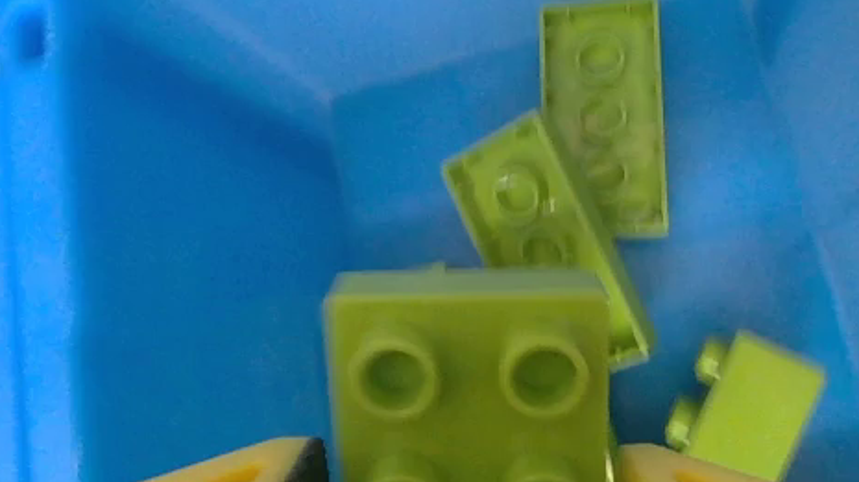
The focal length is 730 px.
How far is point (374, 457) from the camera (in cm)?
8.6
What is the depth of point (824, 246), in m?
0.179
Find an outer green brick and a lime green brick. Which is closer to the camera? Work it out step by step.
Outer green brick: at (599, 47), depth ≈ 19.7 cm
Lime green brick: at (468, 373), depth ≈ 8.3 cm
Compare the depths: 8.3 < 19.7
Closer: lime green brick
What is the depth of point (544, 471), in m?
0.082
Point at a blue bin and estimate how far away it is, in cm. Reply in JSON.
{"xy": [189, 43], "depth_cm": 16.0}
